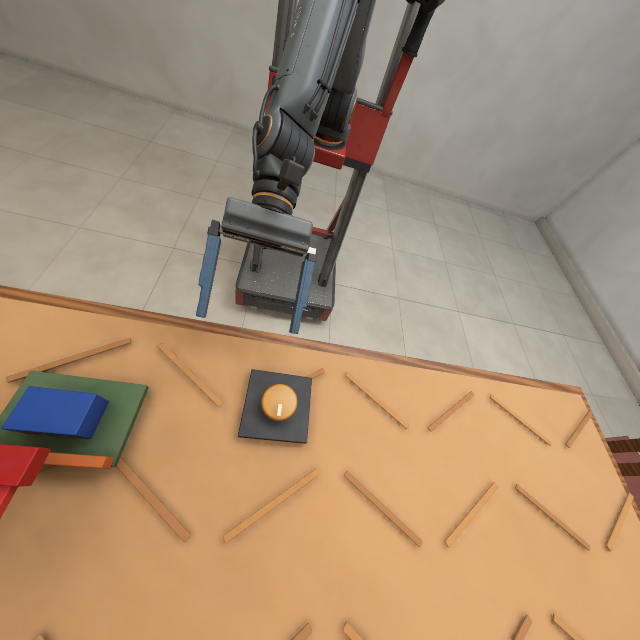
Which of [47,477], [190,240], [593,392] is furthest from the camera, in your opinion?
[593,392]

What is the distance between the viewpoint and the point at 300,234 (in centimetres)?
39.9

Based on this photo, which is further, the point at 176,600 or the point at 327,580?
the point at 327,580

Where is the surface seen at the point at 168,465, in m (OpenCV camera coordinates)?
(-0.256, 0.246, 0.440)

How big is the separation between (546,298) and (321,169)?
2370 mm

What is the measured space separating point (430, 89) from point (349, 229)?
1311 mm

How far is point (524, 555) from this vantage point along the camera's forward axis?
51.5 cm

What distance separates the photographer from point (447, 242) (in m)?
2.38

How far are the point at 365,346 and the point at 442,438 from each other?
997 millimetres

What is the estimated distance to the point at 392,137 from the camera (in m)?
2.42

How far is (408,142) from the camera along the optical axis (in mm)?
2442

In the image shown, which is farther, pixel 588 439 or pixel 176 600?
pixel 588 439

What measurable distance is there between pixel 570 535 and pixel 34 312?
3.904ft

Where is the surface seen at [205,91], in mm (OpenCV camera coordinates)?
(-970, -1935, 2205)

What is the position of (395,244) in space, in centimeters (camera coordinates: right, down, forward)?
(62.8, -62.8, 216.6)

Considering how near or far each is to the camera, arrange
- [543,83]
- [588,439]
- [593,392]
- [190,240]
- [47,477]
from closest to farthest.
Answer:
[47,477], [588,439], [190,240], [593,392], [543,83]

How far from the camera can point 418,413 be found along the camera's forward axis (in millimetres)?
608

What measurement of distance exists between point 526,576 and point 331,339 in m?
1.16

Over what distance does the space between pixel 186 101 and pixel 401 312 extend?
101.54 inches

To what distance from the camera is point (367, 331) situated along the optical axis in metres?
1.64

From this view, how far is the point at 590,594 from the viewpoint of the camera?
20.12 inches

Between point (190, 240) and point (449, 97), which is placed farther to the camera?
point (449, 97)

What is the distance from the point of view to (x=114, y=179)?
1723 millimetres
